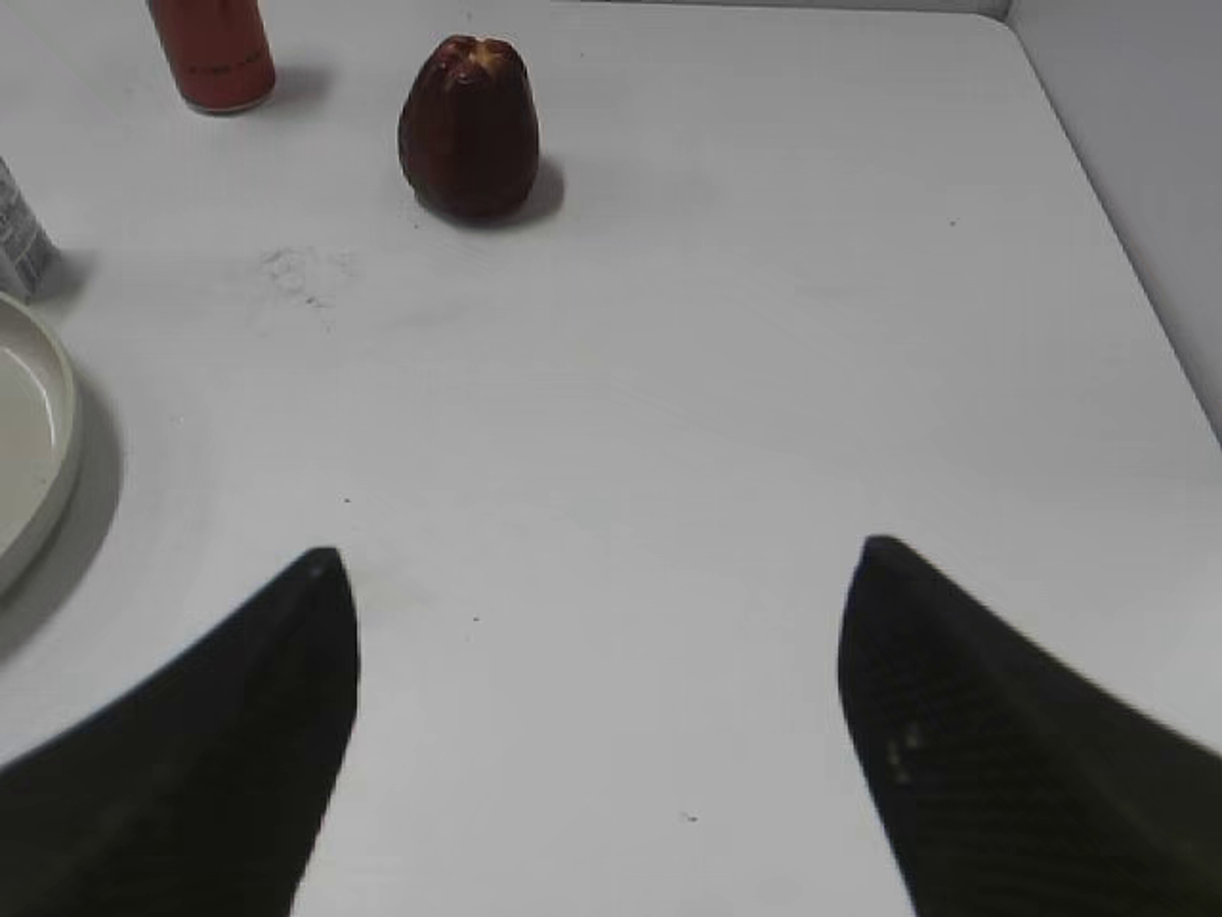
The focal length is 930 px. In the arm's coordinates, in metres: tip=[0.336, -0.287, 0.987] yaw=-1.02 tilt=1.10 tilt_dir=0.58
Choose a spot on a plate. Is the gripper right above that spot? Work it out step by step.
Plate: at (23, 449)
Going straight down, the gripper lands: below the image
Gap right in the image ≈ -0.235 m
Gap up in the image ≈ 0.171 m
Image right, in the arm's axes = (cos(yaw), sin(yaw)) = (cos(-1.02), sin(-1.02)) = (0.523, -0.852)
Image up, in the arm's axes = (-sin(yaw), cos(yaw)) = (0.852, 0.523)
Move = gap right × image right + gap up × image up = -0.235 × (0.523, -0.852) + 0.171 × (0.852, 0.523) = (0.023, 0.290) m
Goal = tip + move = (0.336, -0.287) + (0.023, 0.290) = (0.359, 0.003) m
Length of the move = √(0.023² + 0.290²) = 0.291 m
Lined up (within 0.02 m)? 0.291 ≥ 0.02, so no
